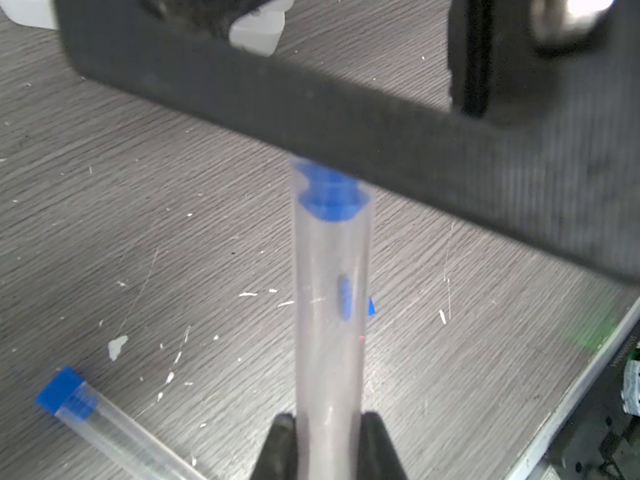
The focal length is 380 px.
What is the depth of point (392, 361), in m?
0.230
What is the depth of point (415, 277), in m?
0.247
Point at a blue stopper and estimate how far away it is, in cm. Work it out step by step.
Location: (58, 398)
Opposite edges: (50, 382), (87, 416)
Span in the image = √((87 - 50)² + (416 - 382)²) = 50 px
True span ≈ 2.0 cm
Distance from the camera = focal length · true span / span in the image = 380 · 2.0 / 50 = 15.2 cm
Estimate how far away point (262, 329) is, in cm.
20.7
